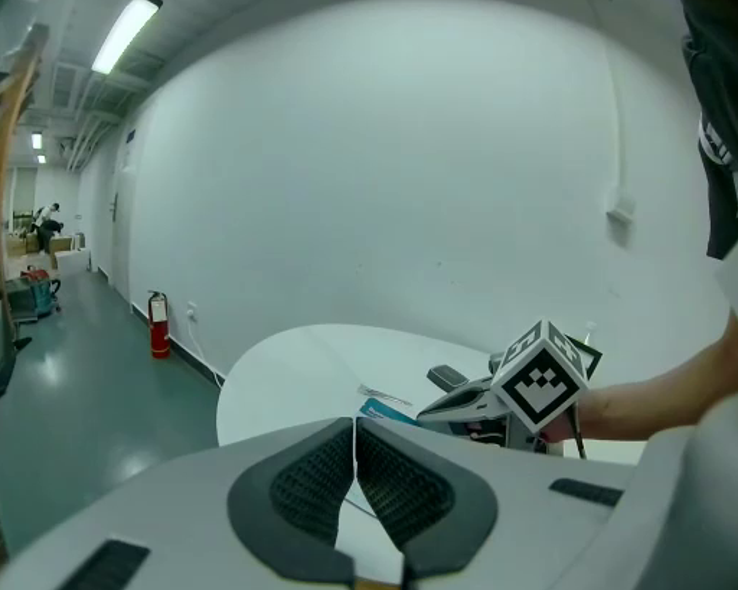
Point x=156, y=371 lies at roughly 100.9 cm from the camera.
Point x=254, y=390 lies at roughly 25.8 cm from the camera.
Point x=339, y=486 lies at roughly 8.1 cm from the camera.
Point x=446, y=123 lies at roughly 59.8 cm from the camera.
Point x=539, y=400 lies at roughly 16.1 cm from the camera.
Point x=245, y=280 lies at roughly 90.5 cm from the camera.
